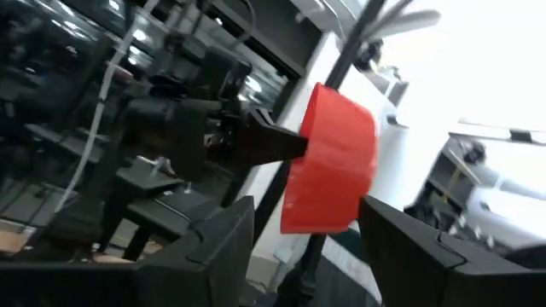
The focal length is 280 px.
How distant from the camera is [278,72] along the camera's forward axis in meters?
2.096

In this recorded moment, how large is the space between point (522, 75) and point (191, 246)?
333.7 centimetres

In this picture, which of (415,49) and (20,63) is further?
(415,49)

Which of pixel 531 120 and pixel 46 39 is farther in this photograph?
pixel 531 120

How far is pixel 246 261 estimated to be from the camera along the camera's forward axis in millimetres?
89

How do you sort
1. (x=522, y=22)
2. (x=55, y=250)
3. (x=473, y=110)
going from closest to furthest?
(x=55, y=250)
(x=522, y=22)
(x=473, y=110)

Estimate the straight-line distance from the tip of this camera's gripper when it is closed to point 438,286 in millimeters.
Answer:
58

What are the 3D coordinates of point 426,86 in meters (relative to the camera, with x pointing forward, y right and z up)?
(3.252, 1.796, 0.831)

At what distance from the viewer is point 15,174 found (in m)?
0.992

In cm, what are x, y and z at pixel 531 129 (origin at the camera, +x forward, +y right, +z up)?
(280.2, 263.0, 28.1)

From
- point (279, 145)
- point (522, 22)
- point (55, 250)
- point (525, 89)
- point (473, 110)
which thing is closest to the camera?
point (279, 145)

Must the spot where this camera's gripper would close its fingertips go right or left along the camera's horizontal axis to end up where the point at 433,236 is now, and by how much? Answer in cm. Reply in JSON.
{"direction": "right", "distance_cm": 2.9}

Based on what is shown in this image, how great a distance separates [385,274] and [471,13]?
2941mm

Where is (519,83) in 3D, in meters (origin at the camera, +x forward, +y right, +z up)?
(2.508, 2.245, 0.675)

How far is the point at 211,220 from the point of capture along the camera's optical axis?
0.080 meters

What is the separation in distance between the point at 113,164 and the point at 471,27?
292.5 centimetres

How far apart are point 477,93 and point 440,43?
2.481ft

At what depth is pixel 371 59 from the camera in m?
3.205

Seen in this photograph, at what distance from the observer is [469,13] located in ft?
7.384

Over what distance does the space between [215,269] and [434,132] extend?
146.01 inches

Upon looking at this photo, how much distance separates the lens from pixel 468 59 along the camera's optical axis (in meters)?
2.637

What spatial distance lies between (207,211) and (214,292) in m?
1.245

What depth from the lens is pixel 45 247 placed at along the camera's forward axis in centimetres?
52.1

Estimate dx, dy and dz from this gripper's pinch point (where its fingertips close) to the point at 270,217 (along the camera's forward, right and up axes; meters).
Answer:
(0.602, -0.024, -0.136)

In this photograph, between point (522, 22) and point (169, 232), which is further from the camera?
point (522, 22)

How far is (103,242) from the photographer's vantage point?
2.691ft

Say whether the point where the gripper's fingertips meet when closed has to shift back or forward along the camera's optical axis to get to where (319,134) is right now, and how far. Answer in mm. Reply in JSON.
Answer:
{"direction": "forward", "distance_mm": 74}
